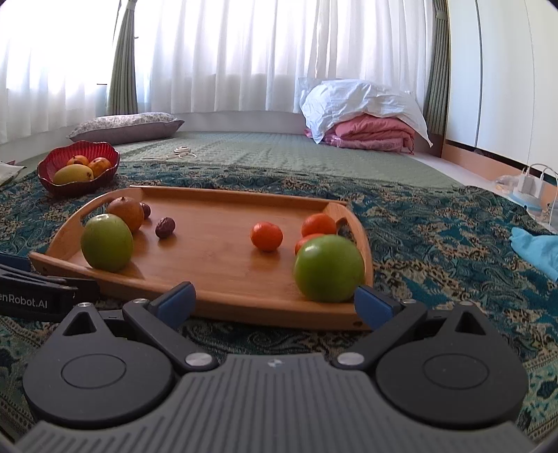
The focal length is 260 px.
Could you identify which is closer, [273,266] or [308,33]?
[273,266]

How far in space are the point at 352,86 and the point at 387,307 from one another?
1.475 metres

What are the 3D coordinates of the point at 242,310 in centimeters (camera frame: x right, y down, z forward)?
(-2.5, 6.5, 18.4)

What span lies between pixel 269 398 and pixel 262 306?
14.1 cm

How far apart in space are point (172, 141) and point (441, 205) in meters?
1.193

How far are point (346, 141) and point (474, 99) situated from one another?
0.814 metres

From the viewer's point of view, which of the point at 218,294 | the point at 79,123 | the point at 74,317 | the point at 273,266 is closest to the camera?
the point at 74,317

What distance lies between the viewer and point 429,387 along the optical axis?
41mm

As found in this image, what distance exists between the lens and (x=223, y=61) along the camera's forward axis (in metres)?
1.454

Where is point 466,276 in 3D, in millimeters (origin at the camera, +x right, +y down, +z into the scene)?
(238, 69, 257)

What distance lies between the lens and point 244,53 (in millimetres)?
1429

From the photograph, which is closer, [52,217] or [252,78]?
[52,217]

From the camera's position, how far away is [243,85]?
1.530 m

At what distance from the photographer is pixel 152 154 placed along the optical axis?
87.2 centimetres

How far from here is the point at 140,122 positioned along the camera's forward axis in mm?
1189

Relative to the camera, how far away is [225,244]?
293mm

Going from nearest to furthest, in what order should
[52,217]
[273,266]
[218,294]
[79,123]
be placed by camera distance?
[218,294] → [273,266] → [52,217] → [79,123]

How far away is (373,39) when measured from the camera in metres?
1.344

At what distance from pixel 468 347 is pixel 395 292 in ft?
0.652

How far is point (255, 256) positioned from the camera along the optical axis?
0.900ft

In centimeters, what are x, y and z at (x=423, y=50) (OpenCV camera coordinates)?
(102.7, -120.3, 129.8)

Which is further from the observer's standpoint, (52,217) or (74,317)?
(52,217)

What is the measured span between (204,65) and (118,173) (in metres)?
1.288
